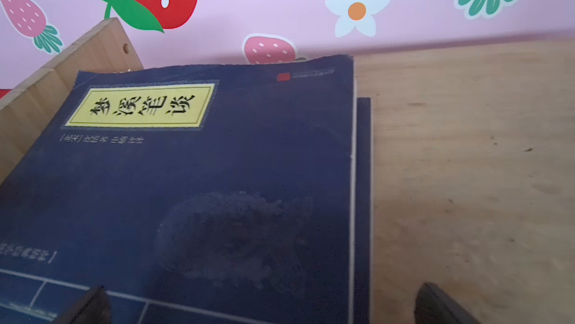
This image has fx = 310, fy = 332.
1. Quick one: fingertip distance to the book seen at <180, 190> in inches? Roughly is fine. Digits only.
3
